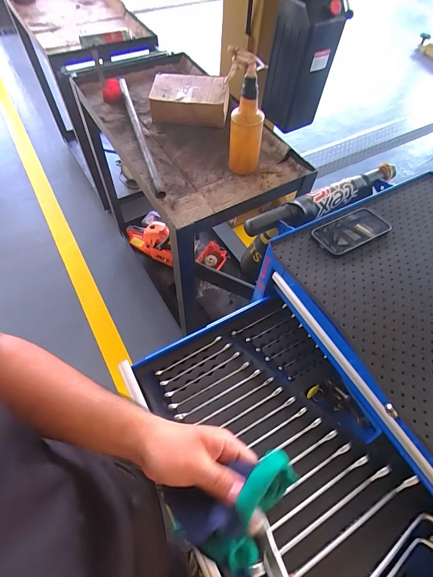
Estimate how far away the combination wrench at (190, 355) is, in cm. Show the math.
Edge pixels: (155, 375), (221, 338)
Actual size across the line of sight ~ 15.3 cm
Size in the image = sqrt((221 - 155)**2 + (375 - 338)**2) = 76 px
Focal length ~ 310 px
Depth = focal length * actual size / size in the image = 310 * 15.3 / 76 = 62.4 cm
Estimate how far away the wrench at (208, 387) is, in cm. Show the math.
Edge pixels: (164, 397), (237, 354)
Actual size across the line of sight ~ 16.2 cm
Size in the image = sqrt((237 - 164)**2 + (397 - 354)**2) = 85 px
Depth = focal length * actual size / size in the image = 310 * 16.2 / 85 = 59.1 cm
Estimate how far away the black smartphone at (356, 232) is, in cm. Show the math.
Edge pixels: (319, 245), (381, 217)
Actual size across the line of sight ~ 13.1 cm
Size in the image = sqrt((381 - 319)**2 + (245 - 217)**2) = 68 px
Depth = focal length * actual size / size in the image = 310 * 13.1 / 68 = 59.7 cm
